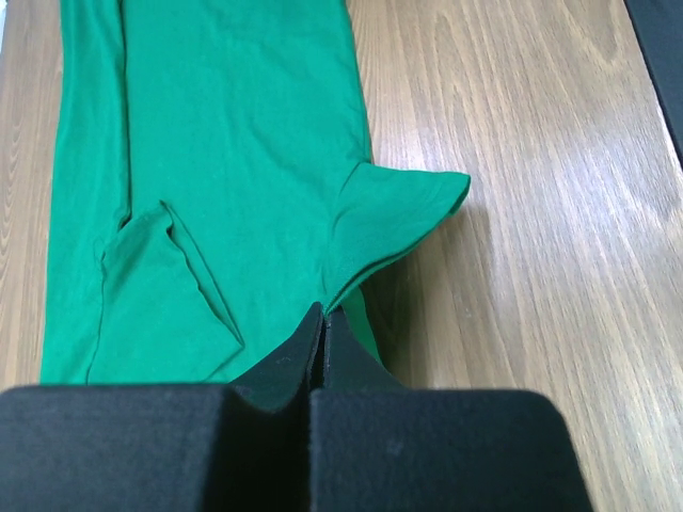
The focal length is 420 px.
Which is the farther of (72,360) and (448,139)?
(72,360)

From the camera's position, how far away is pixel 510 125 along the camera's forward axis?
280 mm

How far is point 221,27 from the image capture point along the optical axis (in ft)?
1.335

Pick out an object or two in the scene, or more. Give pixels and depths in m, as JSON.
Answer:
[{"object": "cloth", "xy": [235, 139], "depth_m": 0.370}]

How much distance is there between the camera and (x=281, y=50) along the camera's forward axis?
1.217ft

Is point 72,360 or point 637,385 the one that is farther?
point 72,360

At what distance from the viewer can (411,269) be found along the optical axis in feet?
0.943

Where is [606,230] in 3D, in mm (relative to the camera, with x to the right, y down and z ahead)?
(155, -18, 245)

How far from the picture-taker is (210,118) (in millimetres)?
387

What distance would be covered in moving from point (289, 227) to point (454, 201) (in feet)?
0.451

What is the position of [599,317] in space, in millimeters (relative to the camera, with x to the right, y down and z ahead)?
(146, 32, 238)

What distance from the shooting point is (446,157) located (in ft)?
0.964

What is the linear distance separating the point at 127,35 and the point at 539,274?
49.9cm

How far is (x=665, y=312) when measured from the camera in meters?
0.226

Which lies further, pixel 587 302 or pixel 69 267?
pixel 69 267

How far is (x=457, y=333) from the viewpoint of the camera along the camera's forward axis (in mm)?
267

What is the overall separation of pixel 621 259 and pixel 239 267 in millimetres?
267

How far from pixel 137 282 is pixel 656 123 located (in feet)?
1.343
